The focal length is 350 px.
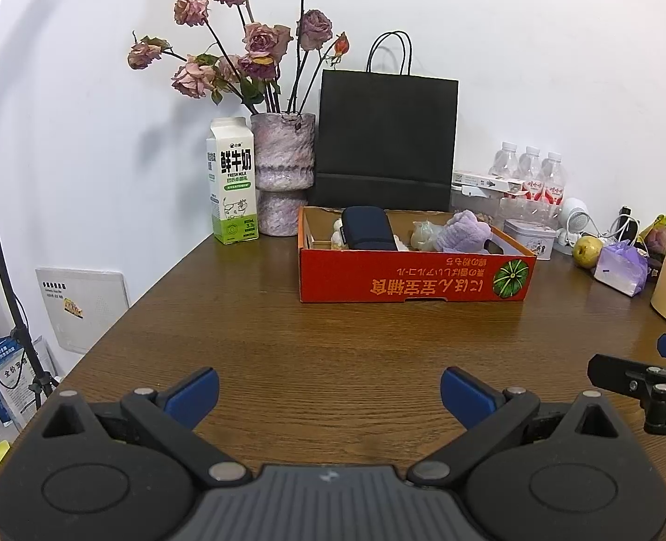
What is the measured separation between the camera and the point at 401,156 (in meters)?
0.614

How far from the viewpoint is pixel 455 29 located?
0.595 meters

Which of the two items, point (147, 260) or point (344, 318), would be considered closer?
point (344, 318)

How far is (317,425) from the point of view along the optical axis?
0.836ft

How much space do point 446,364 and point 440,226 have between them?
1.102ft

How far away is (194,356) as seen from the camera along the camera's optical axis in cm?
32.8

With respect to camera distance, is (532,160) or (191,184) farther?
(191,184)

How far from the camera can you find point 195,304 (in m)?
0.424

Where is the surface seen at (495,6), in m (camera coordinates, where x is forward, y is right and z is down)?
(0.556, 0.367, -0.604)

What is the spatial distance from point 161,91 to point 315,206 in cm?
48.6

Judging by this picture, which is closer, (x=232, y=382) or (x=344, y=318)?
(x=232, y=382)

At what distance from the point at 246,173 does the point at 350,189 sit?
0.640 feet

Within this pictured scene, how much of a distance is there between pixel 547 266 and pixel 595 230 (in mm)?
261

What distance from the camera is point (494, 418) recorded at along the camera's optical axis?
0.078 metres

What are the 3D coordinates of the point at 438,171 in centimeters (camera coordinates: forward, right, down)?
(61.5, 19.6, -18.6)

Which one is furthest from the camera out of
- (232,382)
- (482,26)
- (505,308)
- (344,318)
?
(482,26)

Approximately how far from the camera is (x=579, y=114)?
0.629 m

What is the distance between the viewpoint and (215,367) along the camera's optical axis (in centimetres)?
31.3

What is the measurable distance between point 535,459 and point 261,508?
5.5 cm

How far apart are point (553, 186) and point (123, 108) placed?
105.2 centimetres

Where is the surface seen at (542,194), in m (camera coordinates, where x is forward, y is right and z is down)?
(0.674, 0.474, -0.177)

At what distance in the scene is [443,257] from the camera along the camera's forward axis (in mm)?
421

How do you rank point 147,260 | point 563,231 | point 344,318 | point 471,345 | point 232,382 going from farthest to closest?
point 147,260 → point 563,231 → point 344,318 → point 471,345 → point 232,382
